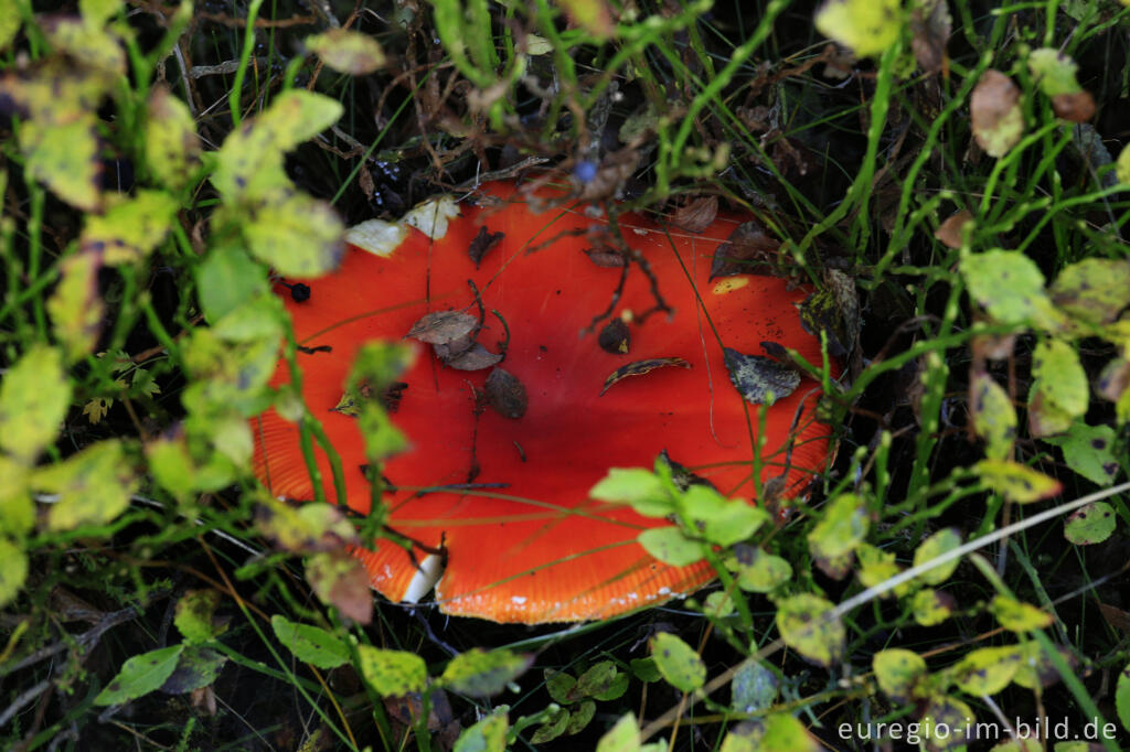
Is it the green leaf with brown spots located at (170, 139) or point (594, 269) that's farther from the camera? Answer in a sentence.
Between the green leaf with brown spots located at (170, 139) and point (594, 269), the one lying at greater depth is point (594, 269).
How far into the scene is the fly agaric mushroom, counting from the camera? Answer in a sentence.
Along the camera's viewing axis, the fly agaric mushroom is 35.7 cm out.
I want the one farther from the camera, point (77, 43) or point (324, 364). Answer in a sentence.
Of the two, point (77, 43) and point (324, 364), the farther is point (324, 364).
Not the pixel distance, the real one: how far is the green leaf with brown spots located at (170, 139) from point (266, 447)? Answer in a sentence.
The green leaf with brown spots located at (170, 139) and point (266, 447) sit about 11.1 cm from each other.
